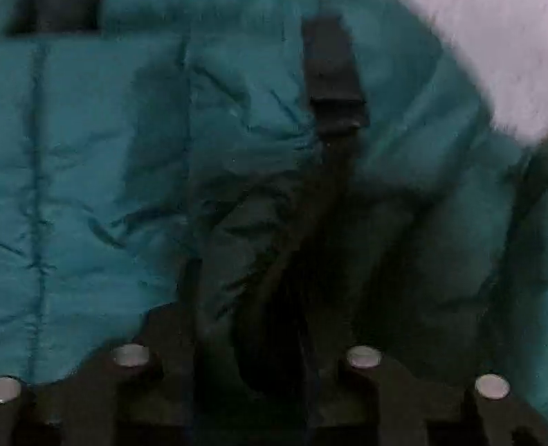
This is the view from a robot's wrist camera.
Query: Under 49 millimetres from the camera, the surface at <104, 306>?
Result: no
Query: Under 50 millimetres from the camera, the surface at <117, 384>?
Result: no
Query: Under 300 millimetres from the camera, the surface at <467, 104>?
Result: yes
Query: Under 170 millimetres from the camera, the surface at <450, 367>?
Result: yes
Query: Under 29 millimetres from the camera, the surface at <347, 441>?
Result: no
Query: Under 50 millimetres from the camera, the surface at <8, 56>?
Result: no
